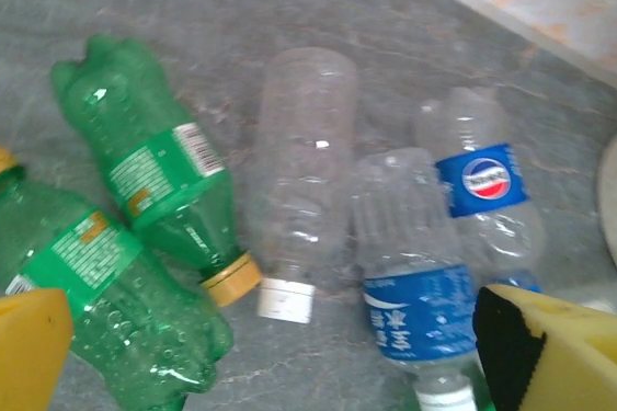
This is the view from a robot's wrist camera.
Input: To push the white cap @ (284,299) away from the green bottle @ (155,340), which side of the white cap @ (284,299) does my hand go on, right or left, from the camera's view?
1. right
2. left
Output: 2
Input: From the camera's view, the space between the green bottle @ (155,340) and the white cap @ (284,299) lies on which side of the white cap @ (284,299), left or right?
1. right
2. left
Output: 2
